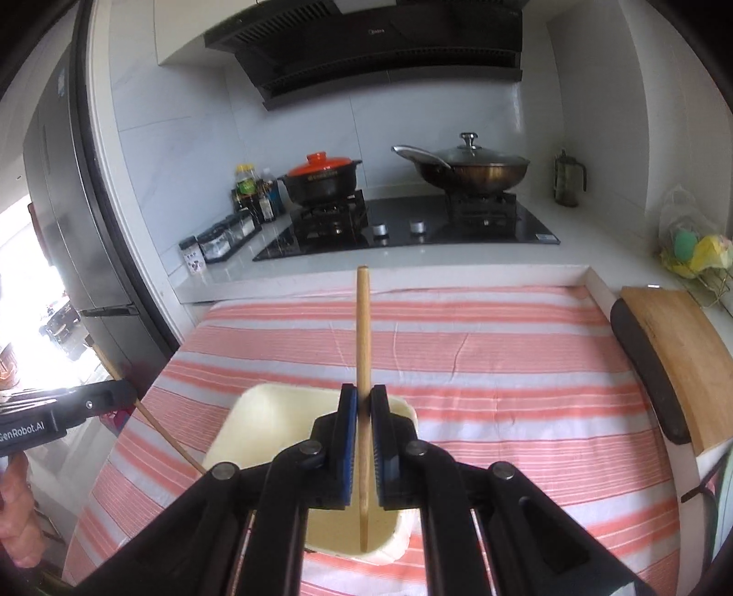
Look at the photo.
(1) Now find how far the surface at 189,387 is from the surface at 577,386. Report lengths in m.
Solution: 0.620m.
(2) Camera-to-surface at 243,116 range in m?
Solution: 0.851m.
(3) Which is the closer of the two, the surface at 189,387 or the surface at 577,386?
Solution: The surface at 577,386.
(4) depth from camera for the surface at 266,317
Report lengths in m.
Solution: 0.563m.
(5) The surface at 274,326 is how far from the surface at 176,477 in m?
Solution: 0.339m.
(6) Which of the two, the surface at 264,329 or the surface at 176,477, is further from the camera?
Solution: The surface at 264,329.
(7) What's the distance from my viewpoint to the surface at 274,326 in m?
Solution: 0.535m.
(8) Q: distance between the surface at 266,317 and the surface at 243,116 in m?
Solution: 0.906m.
